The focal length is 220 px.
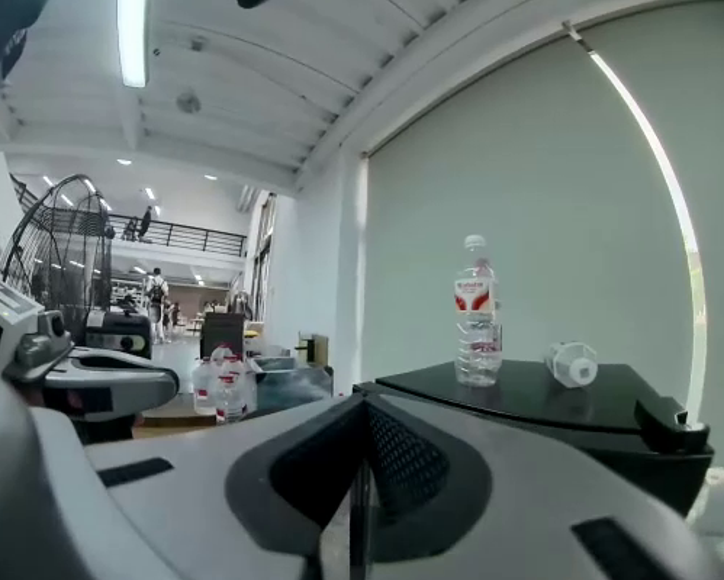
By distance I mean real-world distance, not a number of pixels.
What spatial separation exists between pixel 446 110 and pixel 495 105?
14.13 inches

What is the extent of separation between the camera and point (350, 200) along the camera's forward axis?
1.692 meters

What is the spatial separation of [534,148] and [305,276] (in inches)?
76.78

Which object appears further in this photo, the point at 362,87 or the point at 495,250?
the point at 362,87

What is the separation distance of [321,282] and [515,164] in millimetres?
1509

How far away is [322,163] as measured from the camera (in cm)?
210.4

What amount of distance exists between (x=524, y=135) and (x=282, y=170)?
2.557 meters

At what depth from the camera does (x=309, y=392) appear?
1355 mm

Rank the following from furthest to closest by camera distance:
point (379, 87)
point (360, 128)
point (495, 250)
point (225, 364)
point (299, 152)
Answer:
point (299, 152)
point (225, 364)
point (360, 128)
point (379, 87)
point (495, 250)

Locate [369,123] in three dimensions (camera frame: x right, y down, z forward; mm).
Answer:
(53, -1343, 1527)

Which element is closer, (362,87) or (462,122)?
(462,122)

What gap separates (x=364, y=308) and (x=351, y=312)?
0.354 feet

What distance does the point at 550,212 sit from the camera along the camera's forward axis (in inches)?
27.14

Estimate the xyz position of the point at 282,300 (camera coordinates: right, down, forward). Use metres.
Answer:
(-0.998, 0.135, 2.659)

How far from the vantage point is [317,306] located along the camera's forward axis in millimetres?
1793

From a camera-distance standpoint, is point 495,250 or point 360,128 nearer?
point 495,250

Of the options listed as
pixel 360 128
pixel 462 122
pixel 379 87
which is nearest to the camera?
pixel 462 122

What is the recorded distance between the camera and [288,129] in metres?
1.855

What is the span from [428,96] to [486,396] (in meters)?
1.741

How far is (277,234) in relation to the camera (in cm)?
324.1

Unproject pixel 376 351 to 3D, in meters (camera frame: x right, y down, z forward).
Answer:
(0.100, 0.427, 1.481)

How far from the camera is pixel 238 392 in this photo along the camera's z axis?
161.5 centimetres

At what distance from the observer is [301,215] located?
2407 millimetres
